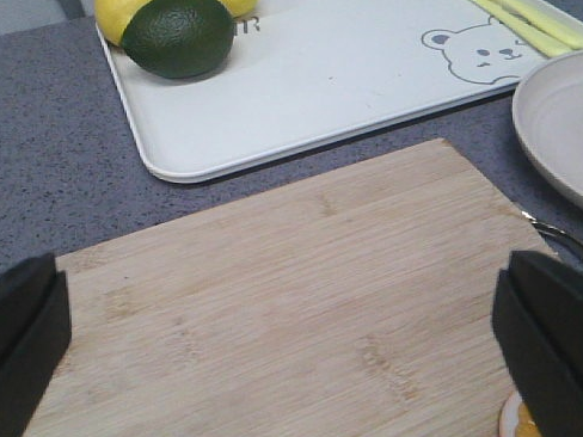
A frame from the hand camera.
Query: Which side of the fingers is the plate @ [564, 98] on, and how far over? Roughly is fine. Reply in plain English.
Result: Relative to the jaws, the side-to-side position of the plate @ [564, 98] is 8 inches right.
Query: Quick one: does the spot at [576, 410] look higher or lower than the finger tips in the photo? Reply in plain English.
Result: The spot at [576, 410] is lower in the photo.
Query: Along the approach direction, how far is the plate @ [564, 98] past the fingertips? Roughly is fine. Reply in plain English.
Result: Only counting the approach direction, the plate @ [564, 98] is forward of the fingertip plane by 12 inches.
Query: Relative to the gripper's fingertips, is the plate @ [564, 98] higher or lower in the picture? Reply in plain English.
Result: The plate @ [564, 98] is higher in the picture.
